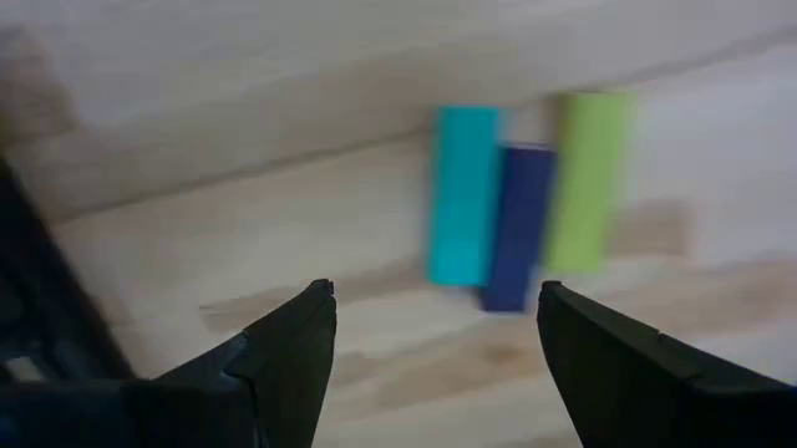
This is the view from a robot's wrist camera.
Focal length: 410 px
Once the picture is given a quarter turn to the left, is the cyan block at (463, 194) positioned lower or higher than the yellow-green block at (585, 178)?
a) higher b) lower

b)

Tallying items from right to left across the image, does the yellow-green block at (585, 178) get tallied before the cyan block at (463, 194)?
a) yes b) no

a)

